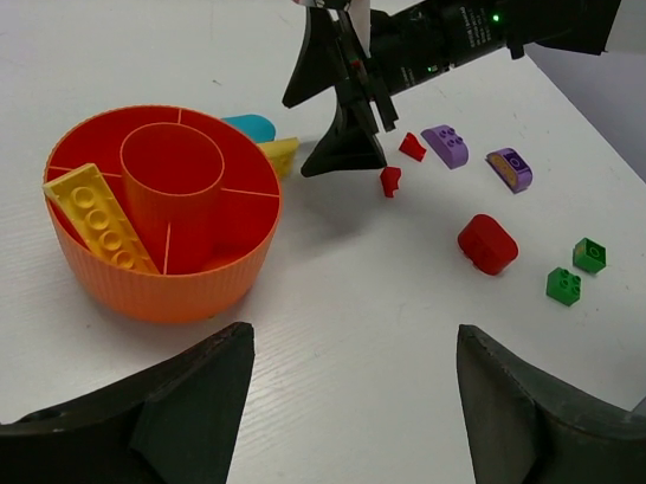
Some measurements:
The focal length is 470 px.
Query: Between the claim that the red rounded block at (x=485, y=240) is further left than the long yellow lego at (x=83, y=195) and the claim that the long yellow lego at (x=83, y=195) is further left than the red rounded block at (x=485, y=240), which is correct, the first claim or the second claim?
a. the second claim
b. the first claim
Result: a
Query: When the central cup and the red rounded block at (x=485, y=240) are slid together sideways, which edge of the central cup makes contact, right or left?
a. right
b. left
Result: a
Query: If the gripper needs to reach the central cup, does it go right or left from the camera's viewpoint?
a. right
b. left
Result: b
Query: Under the rule 'ignore the red rounded block at (x=485, y=240) unless it is the farther of it and the central cup from the lens', is the red rounded block at (x=485, y=240) ignored?
a. yes
b. no
Result: b
